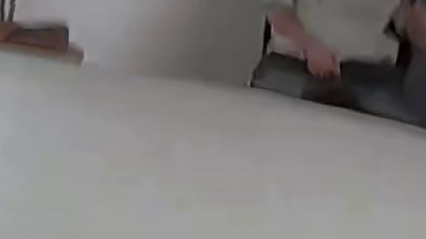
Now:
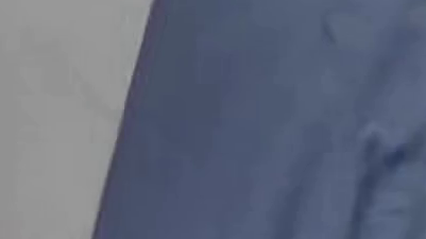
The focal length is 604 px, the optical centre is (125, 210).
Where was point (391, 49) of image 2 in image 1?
out of view
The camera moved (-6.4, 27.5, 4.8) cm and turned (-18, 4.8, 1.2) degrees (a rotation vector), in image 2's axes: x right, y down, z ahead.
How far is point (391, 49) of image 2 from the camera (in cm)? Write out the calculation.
Match in image 1: out of view, so can't triangulate
Estimated depth ≈ 28.6 cm
